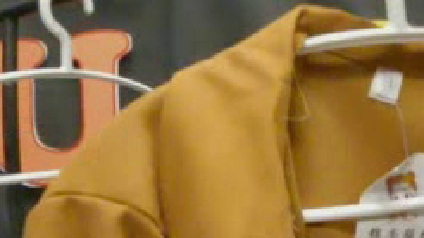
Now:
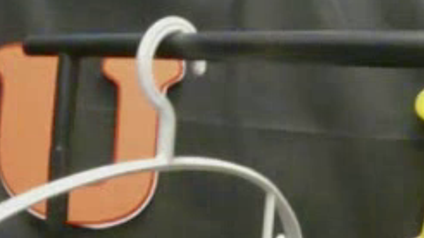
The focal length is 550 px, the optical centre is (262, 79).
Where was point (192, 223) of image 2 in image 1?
hidden
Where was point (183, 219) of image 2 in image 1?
hidden
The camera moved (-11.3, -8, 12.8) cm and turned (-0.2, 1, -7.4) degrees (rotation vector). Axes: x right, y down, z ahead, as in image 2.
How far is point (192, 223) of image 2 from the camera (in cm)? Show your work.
Same point in image 1: hidden, so can't triangulate
Depth by eye ≈ 72.3 cm
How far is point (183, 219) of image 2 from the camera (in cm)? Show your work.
Same point in image 1: hidden, so can't triangulate
Depth by eye ≈ 72.5 cm
